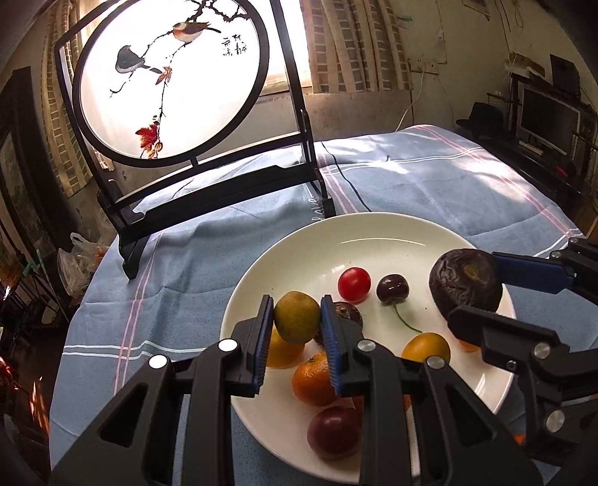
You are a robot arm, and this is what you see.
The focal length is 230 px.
Input: Estimate the distance from the camera to the black-framed round screen at pixel <168, 75>.
Output: 20.9 cm.
Input: Can you tell how far the smooth yellow-orange round fruit at pixel <426, 347> is from the camera?
Output: 12.5 cm.
Input: closer to camera: the shiny dark cherry at pixel <392, 288> or the dimpled orange tangerine at pixel <312, 378>?
Output: The dimpled orange tangerine.
Input: the depth at the dull purple plum at pixel <334, 431>?
Output: 9.7 cm.
